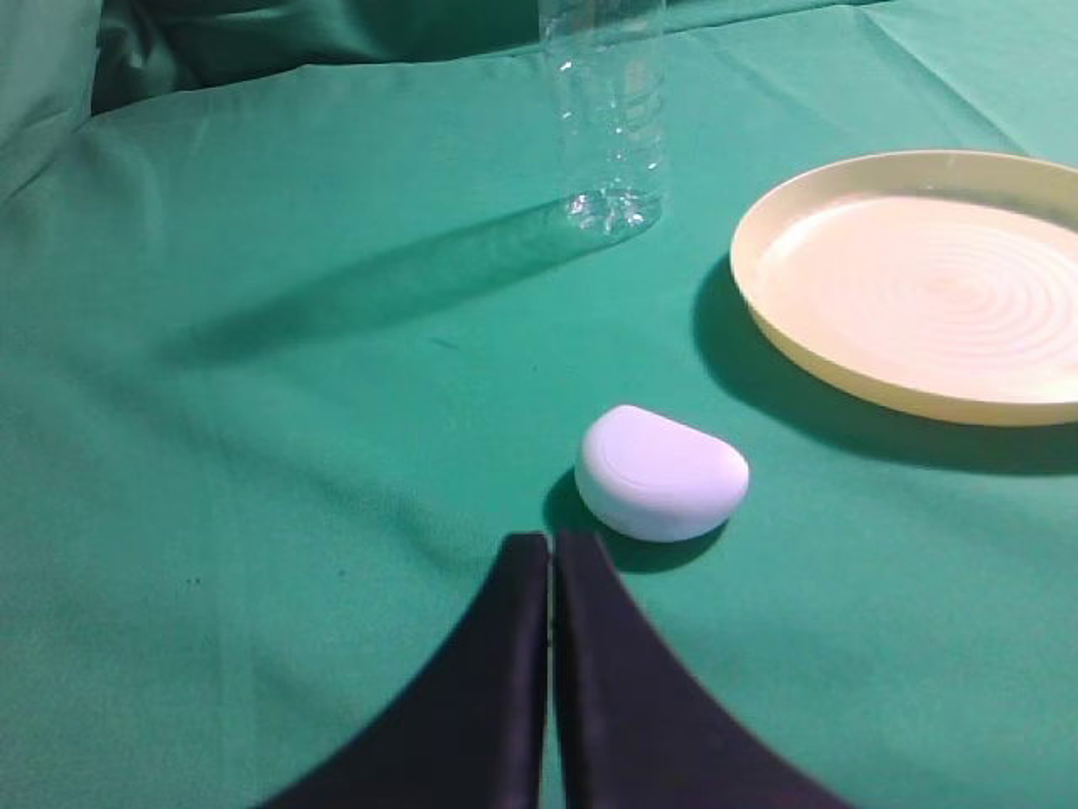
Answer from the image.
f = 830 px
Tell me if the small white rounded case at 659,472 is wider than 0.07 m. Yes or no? No.
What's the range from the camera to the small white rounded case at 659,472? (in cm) ~27.1 cm.
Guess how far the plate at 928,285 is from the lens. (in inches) ~14.2 in.
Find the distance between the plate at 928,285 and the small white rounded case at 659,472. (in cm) ~17.3 cm.
